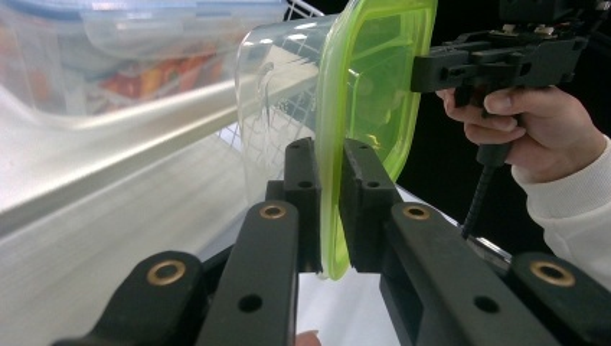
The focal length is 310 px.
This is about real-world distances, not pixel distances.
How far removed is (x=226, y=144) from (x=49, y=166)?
1.215 ft

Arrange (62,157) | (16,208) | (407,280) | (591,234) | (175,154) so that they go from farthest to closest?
(175,154), (591,234), (62,157), (16,208), (407,280)

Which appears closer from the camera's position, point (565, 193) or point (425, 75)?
point (425, 75)

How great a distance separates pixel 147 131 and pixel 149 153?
0.017 m

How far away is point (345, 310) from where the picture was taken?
384 mm

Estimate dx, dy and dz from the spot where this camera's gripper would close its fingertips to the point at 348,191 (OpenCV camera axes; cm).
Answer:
(0.3, -0.1, -1.6)

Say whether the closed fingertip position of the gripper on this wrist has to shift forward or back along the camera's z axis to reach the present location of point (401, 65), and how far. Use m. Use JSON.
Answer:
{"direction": "forward", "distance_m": 0.083}

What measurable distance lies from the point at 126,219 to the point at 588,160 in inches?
17.89

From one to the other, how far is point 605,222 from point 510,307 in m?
0.304

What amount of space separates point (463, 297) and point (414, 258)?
1.3cm

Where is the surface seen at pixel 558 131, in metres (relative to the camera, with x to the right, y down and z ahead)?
(0.196, -0.031, 0.238)

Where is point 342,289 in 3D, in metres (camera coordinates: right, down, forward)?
(0.050, 0.151, 0.404)

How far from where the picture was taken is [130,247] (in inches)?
13.00

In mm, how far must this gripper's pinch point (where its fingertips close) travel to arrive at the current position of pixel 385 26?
109

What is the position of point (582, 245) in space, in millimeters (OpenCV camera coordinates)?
(251, 66, 279)

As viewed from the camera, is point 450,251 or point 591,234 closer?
point 450,251

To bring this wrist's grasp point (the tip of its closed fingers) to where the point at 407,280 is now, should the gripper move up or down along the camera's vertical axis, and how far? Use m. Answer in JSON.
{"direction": "down", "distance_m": 0.019}

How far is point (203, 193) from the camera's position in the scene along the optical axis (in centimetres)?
42.2

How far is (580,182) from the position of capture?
0.861 feet

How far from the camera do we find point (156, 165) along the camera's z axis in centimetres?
42.7

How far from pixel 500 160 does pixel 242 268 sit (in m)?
0.282

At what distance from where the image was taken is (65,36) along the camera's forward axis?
13.9cm

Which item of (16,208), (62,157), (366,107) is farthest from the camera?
(366,107)

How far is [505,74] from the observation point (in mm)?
199

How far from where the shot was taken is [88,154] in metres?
0.163

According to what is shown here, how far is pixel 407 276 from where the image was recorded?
0.241 ft

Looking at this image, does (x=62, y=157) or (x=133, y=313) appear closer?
(x=133, y=313)
